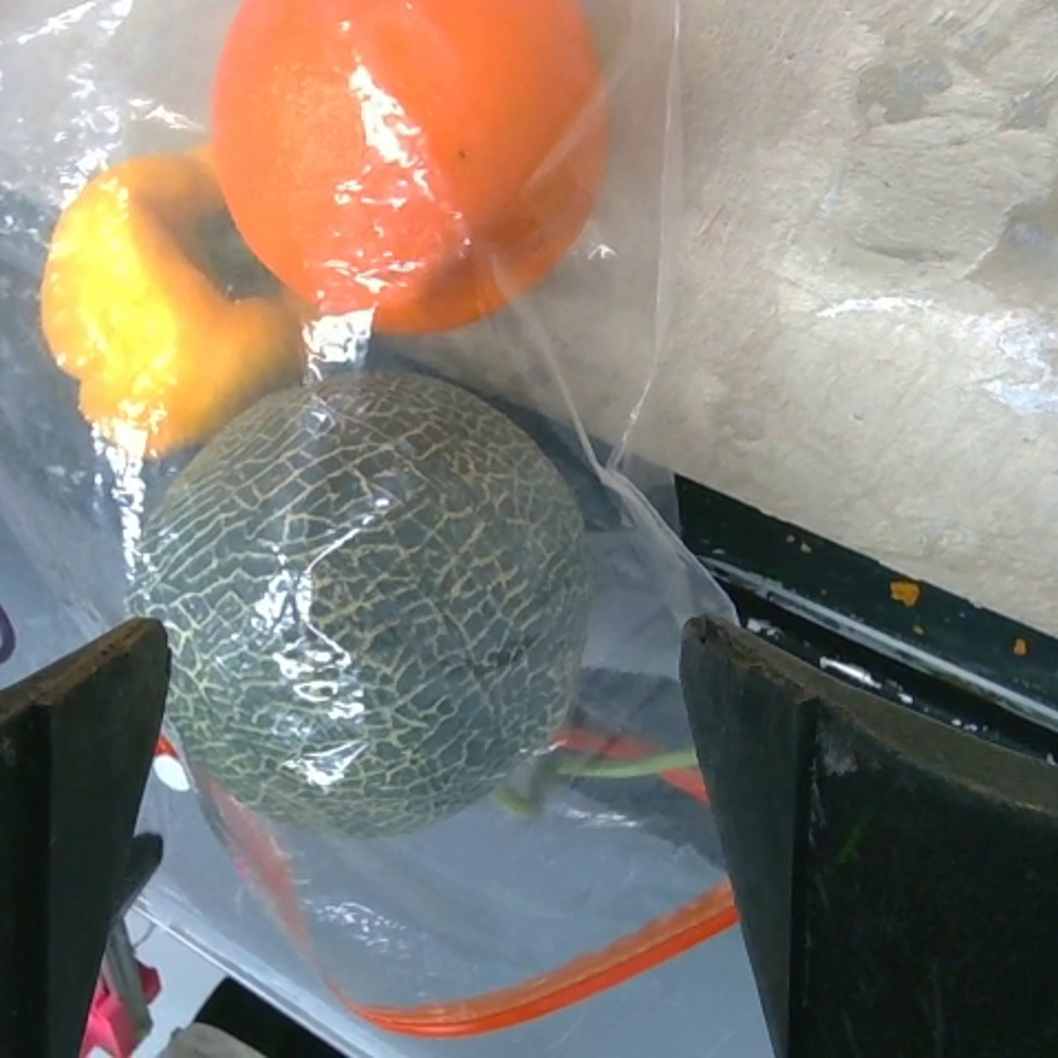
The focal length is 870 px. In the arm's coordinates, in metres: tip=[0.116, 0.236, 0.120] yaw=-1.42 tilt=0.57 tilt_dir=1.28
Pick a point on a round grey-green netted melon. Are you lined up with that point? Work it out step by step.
Round grey-green netted melon: at (362, 574)
Where the gripper would land: (640, 370)
Offset right in the picture ~ -0.026 m
Offset up in the picture ~ -0.012 m
Picture right, in the arm's axes = (cos(yaw), sin(yaw)) = (cos(-1.42), sin(-1.42)) = (0.150, -0.989)
Picture up, in the arm's axes = (-sin(yaw), cos(yaw)) = (0.989, 0.150)
Move = offset right * picture right + offset up * picture up = -0.026 * (0.150, -0.989) + (-0.012) * (0.989, 0.150) = (-0.016, 0.024) m
Goal = tip + move = (0.116, 0.236) + (-0.016, 0.024) = (0.100, 0.260) m
Distance to move = sqrt((-0.016)**2 + 0.024**2) = 0.029 m
Lined up (within 0.02 m)? 0.029 >= 0.02, so no
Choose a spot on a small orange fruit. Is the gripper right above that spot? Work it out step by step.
Small orange fruit: at (411, 148)
Where the gripper would land: (640, 370)
Offset right in the picture ~ -0.023 m
Offset up in the picture ~ 0.067 m
Picture right, in the arm's axes = (cos(yaw), sin(yaw)) = (cos(-1.42), sin(-1.42)) = (0.150, -0.989)
Picture up, in the arm's axes = (-sin(yaw), cos(yaw)) = (0.989, 0.150)
Move = offset right * picture right + offset up * picture up = -0.023 * (0.150, -0.989) + 0.067 * (0.989, 0.150) = (0.063, 0.033) m
Goal = tip + move = (0.116, 0.236) + (0.063, 0.033) = (0.179, 0.269) m
Distance to move = sqrt(0.063**2 + 0.033**2) = 0.071 m
Lined up (within 0.02 m)? 0.071 >= 0.02, so no
